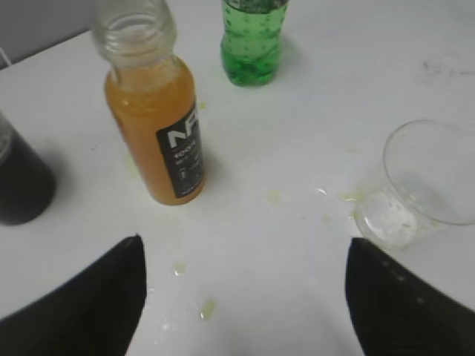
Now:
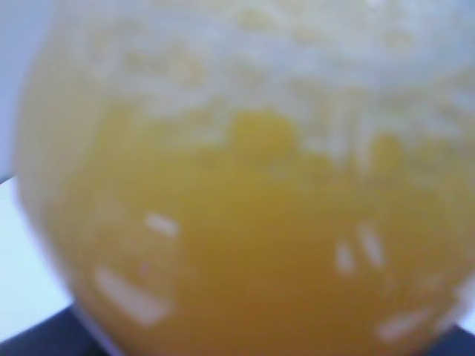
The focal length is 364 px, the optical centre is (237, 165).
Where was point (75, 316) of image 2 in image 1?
on the gripper
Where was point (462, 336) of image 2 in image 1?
on the gripper
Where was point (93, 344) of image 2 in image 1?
on the gripper
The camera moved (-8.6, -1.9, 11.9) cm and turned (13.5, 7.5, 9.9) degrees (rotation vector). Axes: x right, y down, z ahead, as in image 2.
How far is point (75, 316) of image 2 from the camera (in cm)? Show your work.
Match in image 1: it moves with the camera, so can't triangulate
Estimated depth ≈ 7.5 cm
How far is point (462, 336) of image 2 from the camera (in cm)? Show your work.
Match in image 1: it moves with the camera, so can't triangulate
Estimated depth ≈ 6.8 cm
